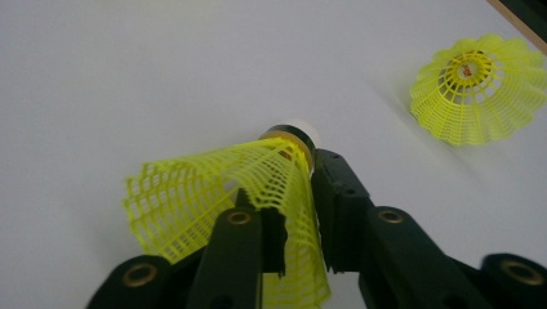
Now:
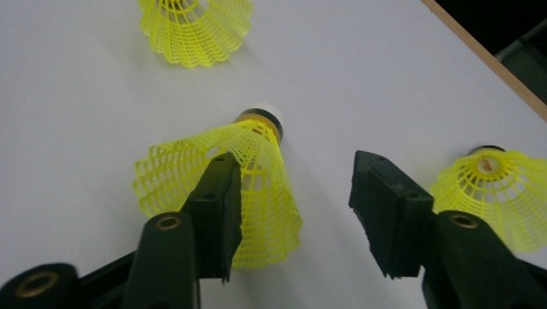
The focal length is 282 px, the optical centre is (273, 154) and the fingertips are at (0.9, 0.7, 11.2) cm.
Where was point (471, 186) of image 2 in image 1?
[451, 91]
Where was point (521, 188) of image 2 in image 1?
[498, 84]
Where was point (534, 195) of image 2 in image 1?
[510, 86]
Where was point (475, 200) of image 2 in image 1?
[455, 104]
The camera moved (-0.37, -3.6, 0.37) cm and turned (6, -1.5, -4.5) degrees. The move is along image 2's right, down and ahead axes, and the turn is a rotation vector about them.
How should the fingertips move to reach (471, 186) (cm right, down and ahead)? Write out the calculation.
Same point in image 1: (451, 91)
Lens distortion: small
Without the rotation = (451, 91) rotated by (-6, 1.5, 4.5) degrees = (462, 135)
Shift in y = 135 - 186 = -51 px
Pixels from centre = 135 - 154 = -19 px
Depth = (focal length * move down - pixels from centre * move ahead) / shift = (282 * (-3.6) - (-19) * 0.37) / (-51) = (-1015.2 - (-7.03)) / (-51) = -1008.17 / (-51) = 19.8 cm
Right of the camera: about 14.1 cm
Down from the camera: about 2.3 cm
From the fingertips = (right, down, depth) - fingertips = (14.1, 2.3, 19.8) - (0.9, 0.7, 11.2) = (13.2, 1.6, 8.6) cm
Between the fingers? no
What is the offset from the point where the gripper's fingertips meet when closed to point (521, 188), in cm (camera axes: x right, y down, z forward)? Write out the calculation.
Same point in image 1: (498, 84)
Lens distortion: small
Without the rotation = (498, 84) rotated by (-6, 1.5, 4.5) degrees = (510, 132)
Shift in y = 132 - 188 = -56 px
Pixels from centre = 132 - 154 = -22 px
Depth = (focal length * move down - pixels from centre * move ahead) / shift = (282 * (-3.6) - (-22) * 0.37) / (-56) = (-1015.2 - (-8.14)) / (-56) = -1007.06 / (-56) = 18.0 cm
Right of the camera: about 16.1 cm
Down from the camera: about 2.2 cm
From the fingertips = (right, down, depth) - fingertips = (16.1, 2.2, 18.0) - (0.9, 0.7, 11.2) = (15.2, 1.5, 6.8) cm
Between the fingers? no
